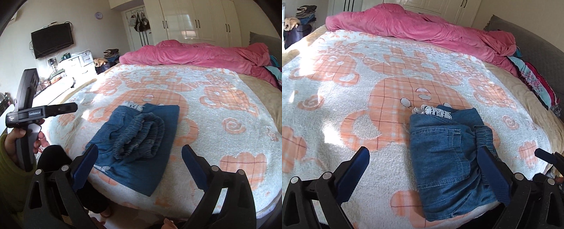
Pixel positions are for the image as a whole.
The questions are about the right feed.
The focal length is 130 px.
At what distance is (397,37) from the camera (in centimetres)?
71.7

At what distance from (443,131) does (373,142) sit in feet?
0.409

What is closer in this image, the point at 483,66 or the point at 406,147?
the point at 406,147

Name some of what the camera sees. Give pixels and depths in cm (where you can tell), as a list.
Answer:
- pink duvet (422, 28): 73.8 cm
- peach-and-white blanket (335, 103): 25.1 cm
- grey padded headboard (553, 56)
- blue denim pants (444, 158): 19.8 cm

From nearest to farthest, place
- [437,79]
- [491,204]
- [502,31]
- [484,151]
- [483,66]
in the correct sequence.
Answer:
[484,151] → [491,204] → [437,79] → [483,66] → [502,31]

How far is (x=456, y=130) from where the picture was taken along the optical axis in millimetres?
225

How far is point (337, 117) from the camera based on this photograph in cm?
23.0

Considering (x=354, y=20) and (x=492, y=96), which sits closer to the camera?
(x=492, y=96)

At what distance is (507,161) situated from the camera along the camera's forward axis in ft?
0.890

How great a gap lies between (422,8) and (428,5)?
0.439 ft

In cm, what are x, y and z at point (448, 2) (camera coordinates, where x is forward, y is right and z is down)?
(197.1, 51.7, -226.8)

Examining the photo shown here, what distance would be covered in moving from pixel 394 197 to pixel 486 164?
0.151m

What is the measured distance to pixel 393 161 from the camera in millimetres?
210

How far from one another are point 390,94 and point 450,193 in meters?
0.258

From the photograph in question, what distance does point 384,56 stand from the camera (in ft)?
1.538

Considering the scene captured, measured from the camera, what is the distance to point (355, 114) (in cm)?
25.1

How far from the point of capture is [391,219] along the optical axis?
5.92 inches

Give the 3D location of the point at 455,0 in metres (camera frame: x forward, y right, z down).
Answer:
(1.928, 0.665, -2.342)
